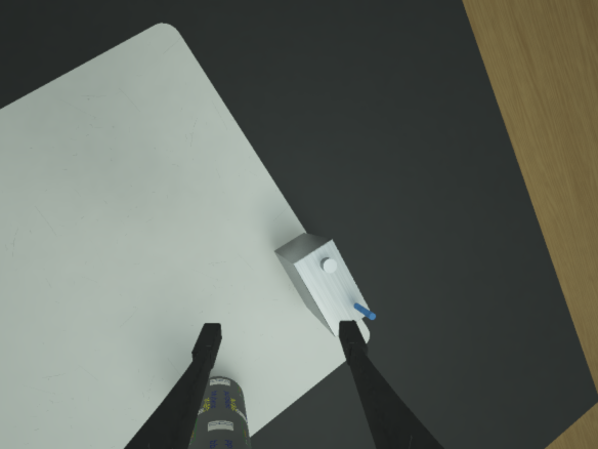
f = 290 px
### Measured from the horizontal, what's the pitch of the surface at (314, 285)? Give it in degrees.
0

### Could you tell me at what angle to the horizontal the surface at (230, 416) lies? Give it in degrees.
90

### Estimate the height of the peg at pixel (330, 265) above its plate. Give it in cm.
0.7

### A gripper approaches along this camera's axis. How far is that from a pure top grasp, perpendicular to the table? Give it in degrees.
16

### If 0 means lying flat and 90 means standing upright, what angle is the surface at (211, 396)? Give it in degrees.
90

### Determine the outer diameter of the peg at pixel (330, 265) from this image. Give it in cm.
1.0

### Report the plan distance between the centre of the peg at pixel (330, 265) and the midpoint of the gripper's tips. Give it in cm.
5.2

